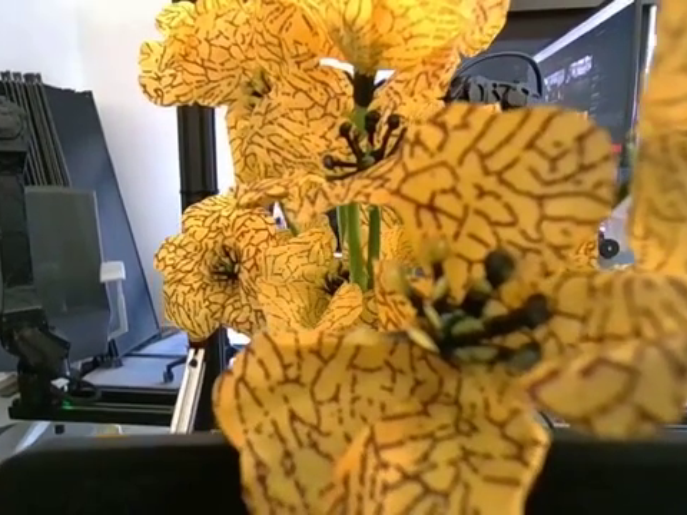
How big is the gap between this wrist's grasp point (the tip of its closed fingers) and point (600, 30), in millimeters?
1070

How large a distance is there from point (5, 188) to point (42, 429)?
6.236ft

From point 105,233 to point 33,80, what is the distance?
97.7 centimetres

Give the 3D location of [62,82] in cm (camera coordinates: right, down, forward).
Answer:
(-182.9, -113.9, 291.8)

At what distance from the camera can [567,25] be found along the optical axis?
10.360 feet

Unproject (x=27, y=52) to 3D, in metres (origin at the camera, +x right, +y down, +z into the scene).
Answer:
(-1.899, -1.234, 2.686)

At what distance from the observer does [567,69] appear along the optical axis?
1.073 meters

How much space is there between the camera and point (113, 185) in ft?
10.079

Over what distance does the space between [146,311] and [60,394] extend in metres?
2.738

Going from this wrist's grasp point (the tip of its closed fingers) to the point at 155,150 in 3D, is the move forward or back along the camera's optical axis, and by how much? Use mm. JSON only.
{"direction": "forward", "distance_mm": 2987}

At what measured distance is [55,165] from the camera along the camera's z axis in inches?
103.12

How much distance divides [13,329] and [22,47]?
287.7 centimetres

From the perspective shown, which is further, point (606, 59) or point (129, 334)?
point (129, 334)

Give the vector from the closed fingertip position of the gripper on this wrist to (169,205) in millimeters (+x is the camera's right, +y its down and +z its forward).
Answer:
(-1196, -375, 3016)

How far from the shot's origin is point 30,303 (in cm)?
58.4

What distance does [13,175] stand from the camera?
0.570 metres

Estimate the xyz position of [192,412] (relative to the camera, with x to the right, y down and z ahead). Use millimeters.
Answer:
(-178, 183, 539)

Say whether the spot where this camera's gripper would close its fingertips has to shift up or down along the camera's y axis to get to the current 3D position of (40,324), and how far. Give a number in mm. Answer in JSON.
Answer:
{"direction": "down", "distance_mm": 69}

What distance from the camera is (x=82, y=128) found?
2887 mm

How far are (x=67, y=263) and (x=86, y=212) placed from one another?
0.855 ft

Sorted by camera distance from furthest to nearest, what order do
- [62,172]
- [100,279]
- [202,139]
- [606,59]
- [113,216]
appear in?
1. [113,216]
2. [62,172]
3. [100,279]
4. [606,59]
5. [202,139]

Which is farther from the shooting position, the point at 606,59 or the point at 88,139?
the point at 88,139

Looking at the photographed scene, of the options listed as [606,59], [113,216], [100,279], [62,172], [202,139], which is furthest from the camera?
[113,216]

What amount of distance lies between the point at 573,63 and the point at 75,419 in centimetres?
117.3

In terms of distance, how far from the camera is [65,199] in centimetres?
217.2

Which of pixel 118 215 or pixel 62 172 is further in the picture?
pixel 118 215

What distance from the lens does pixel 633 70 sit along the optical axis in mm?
830
